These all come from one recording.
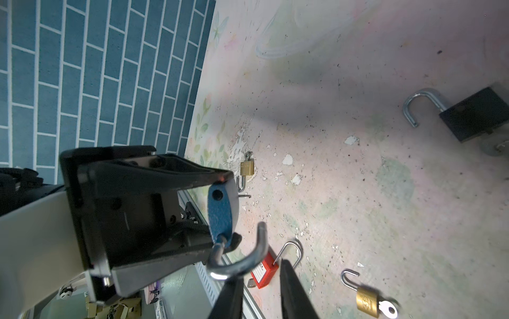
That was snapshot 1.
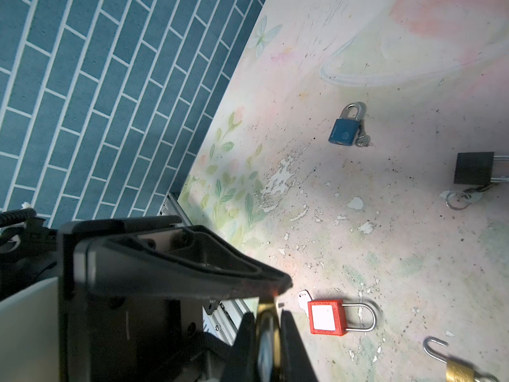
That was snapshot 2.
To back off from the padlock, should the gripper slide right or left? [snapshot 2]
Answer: left
